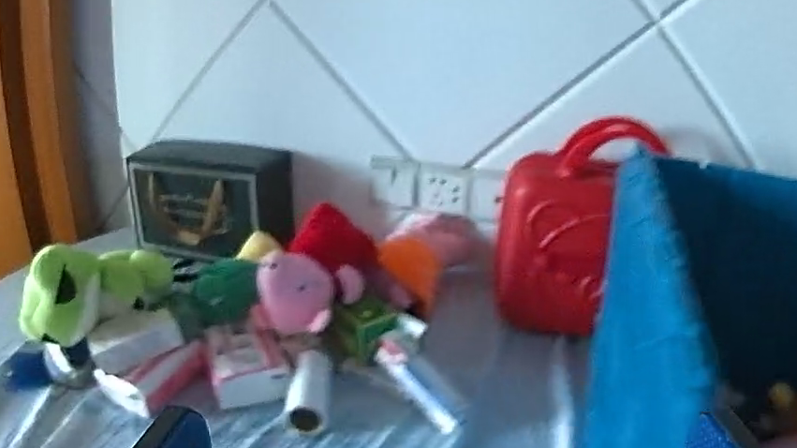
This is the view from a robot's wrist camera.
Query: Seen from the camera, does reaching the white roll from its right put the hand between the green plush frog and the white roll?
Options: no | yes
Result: no
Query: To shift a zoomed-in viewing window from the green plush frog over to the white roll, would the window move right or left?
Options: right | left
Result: right
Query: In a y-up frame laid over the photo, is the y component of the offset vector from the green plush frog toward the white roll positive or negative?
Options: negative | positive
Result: negative
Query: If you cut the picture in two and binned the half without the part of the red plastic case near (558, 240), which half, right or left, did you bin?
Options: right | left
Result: left
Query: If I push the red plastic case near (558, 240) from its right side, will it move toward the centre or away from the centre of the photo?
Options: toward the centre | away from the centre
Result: toward the centre
